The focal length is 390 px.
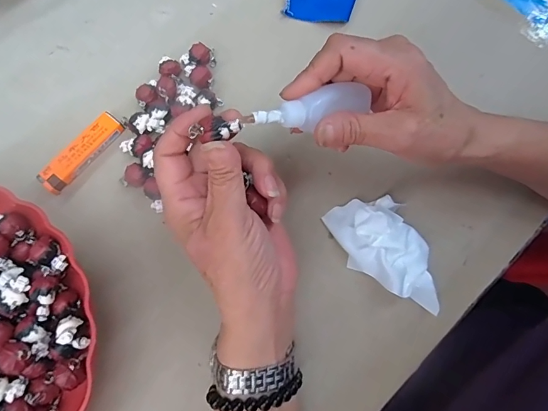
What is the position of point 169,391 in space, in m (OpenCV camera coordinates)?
(-0.078, 0.134, 0.304)

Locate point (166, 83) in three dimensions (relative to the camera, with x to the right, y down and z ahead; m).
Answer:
(-0.095, -0.107, 0.323)

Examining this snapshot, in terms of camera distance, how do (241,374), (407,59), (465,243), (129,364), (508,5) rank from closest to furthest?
(407,59) → (241,374) → (129,364) → (465,243) → (508,5)

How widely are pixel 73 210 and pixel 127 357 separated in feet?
0.409

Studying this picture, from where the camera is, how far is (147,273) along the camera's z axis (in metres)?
0.316

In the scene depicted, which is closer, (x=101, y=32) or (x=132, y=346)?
(x=132, y=346)

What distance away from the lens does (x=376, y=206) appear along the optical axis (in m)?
0.323

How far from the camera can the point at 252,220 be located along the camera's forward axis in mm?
239

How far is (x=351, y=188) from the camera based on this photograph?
0.334 metres

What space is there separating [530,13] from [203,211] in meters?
0.390

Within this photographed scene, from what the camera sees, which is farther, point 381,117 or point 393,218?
point 393,218

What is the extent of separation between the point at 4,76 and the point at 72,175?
135 millimetres

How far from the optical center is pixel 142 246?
0.316 m

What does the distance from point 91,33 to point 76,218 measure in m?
0.188

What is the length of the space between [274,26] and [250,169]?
0.190 metres

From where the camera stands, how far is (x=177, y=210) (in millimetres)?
242

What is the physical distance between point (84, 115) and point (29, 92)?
5.7 cm

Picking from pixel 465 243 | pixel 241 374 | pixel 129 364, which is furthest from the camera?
pixel 465 243

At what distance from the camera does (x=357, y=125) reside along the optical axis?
234mm

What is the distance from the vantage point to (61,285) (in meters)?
0.297

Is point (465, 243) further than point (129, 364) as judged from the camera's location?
Yes

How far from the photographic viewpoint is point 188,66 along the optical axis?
350mm

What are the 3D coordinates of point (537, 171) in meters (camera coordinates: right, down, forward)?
(0.188, -0.026, 0.287)
